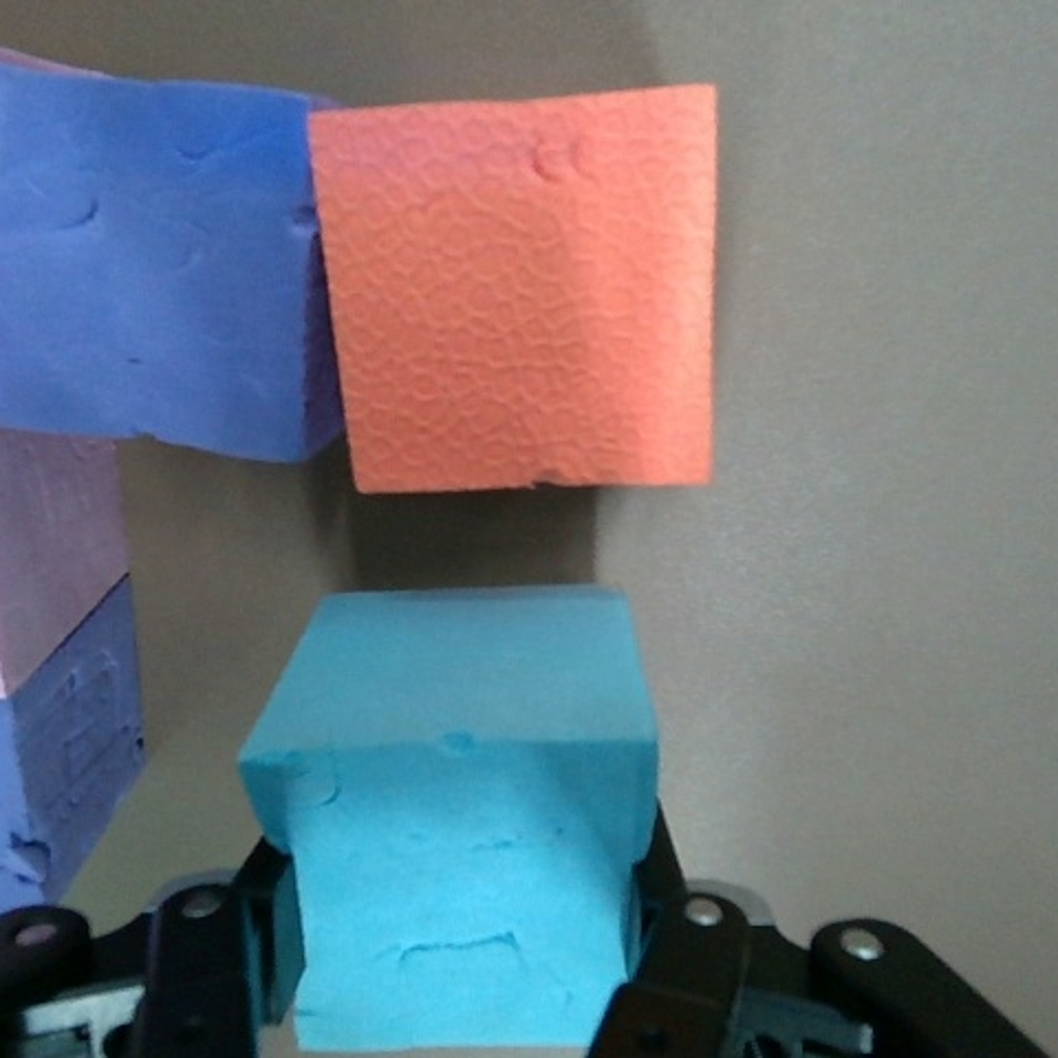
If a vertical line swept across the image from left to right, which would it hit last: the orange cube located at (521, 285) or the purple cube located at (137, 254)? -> The orange cube
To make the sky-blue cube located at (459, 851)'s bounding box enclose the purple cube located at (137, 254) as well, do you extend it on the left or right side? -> Left
